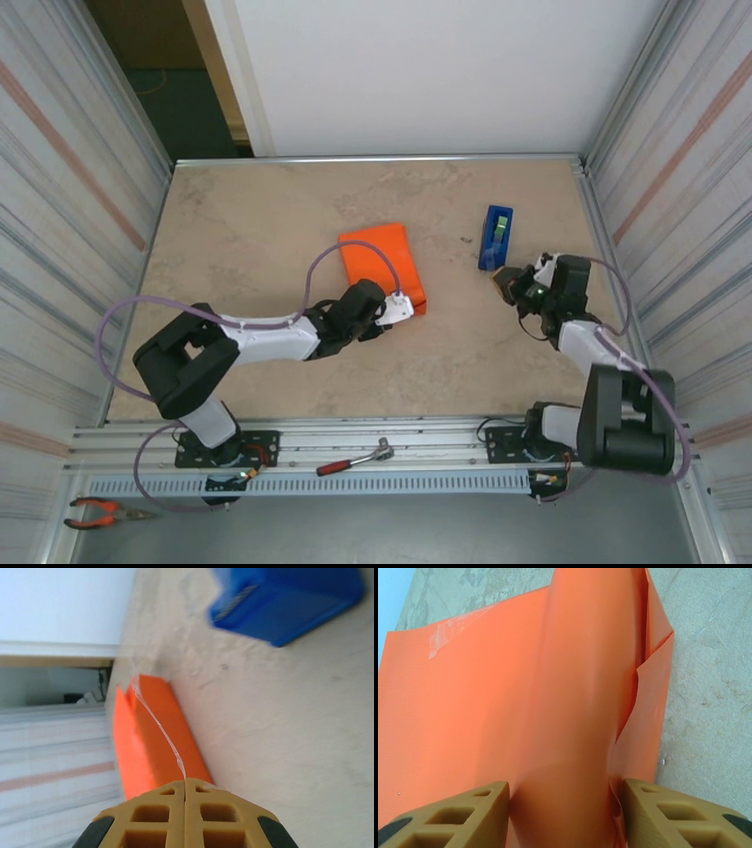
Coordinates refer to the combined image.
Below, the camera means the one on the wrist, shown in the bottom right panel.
Does the camera see the spot at pixel (535,782) from a shorter distance than the paper located at (495,702)? Return a boolean.
Answer: True
ok so the spot at pixel (725,577) and the spot at pixel (592,606), which one is further away from the camera in this shot
Answer: spot at pixel (725,577)
I want to know how far the spot at pixel (745,744) is from the camera. [cm] Digits only.
Answer: 10.9
Which is closer to the camera if you compare the spot at pixel (618,610) and the spot at pixel (497,644)?
Answer: spot at pixel (618,610)
Report the depth value at the spot at pixel (523,783). [cm] Digits only.
Answer: 8.6
How far apart, point to point, are the spot at pixel (618,610) and the paper located at (495,702)? [cm] Digits only.
Answer: 7.0
